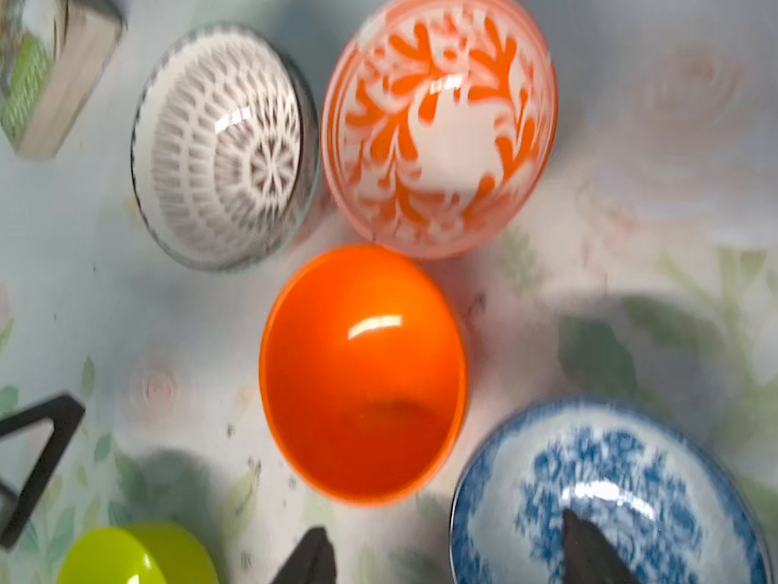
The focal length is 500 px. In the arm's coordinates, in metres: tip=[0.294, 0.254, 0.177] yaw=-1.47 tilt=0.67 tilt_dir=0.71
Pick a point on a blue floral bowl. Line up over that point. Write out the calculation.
Blue floral bowl: pixel (590, 457)
Spot straight below the gripper: (561, 414)
Gap right in the picture ~ 0.007 m
Gap up in the picture ~ -0.024 m
Picture right, in the arm's axes = (cos(yaw), sin(yaw)) = (cos(-1.47), sin(-1.47)) = (0.101, -0.995)
Picture up, in the arm's axes = (-sin(yaw), cos(yaw)) = (0.995, 0.101)
Move = gap right * picture right + gap up * picture up = 0.007 * (0.101, -0.995) + (-0.024) * (0.995, 0.101) = (-0.023, -0.009) m
New position = tip + move = (0.294, 0.254) + (-0.023, -0.009) = (0.271, 0.245) m
Distance to move = sqrt((-0.023)**2 + (-0.009)**2) = 0.025 m
Lined up already (within 0.02 m)? 0.025 >= 0.02, so no
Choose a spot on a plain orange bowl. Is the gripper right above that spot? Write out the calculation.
Plain orange bowl: pixel (364, 370)
Spot straight below the gripper: (561, 414)
Gap right in the picture ~ -0.111 m
Gap up in the picture ~ 0.006 m
Picture right, in the arm's axes = (cos(yaw), sin(yaw)) = (cos(-1.47), sin(-1.47)) = (0.101, -0.995)
Picture up, in the arm's axes = (-sin(yaw), cos(yaw)) = (0.995, 0.101)
Move = gap right * picture right + gap up * picture up = -0.111 * (0.101, -0.995) + 0.006 * (0.995, 0.101) = (-0.005, 0.111) m
New position = tip + move = (0.294, 0.254) + (-0.005, 0.111) = (0.289, 0.365) m
Distance to move = sqrt((-0.005)**2 + 0.111**2) = 0.111 m
Lined up (within 0.02 m)? 0.111 >= 0.02, so no
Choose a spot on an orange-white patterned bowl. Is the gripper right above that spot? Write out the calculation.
Orange-white patterned bowl: pixel (442, 91)
Spot straight below the gripper: (561, 414)
Gap right in the picture ~ -0.065 m
Gap up in the picture ~ 0.145 m
Picture right, in the arm's axes = (cos(yaw), sin(yaw)) = (cos(-1.47), sin(-1.47)) = (0.101, -0.995)
Picture up, in the arm's axes = (-sin(yaw), cos(yaw)) = (0.995, 0.101)
Move = gap right * picture right + gap up * picture up = -0.065 * (0.101, -0.995) + 0.145 * (0.995, 0.101) = (0.138, 0.079) m
New position = tip + move = (0.294, 0.254) + (0.138, 0.079) = (0.432, 0.333) m
Distance to move = sqrt(0.138**2 + 0.079**2) = 0.159 m
Lined up (within 0.02 m)? 0.159 >= 0.02, so no
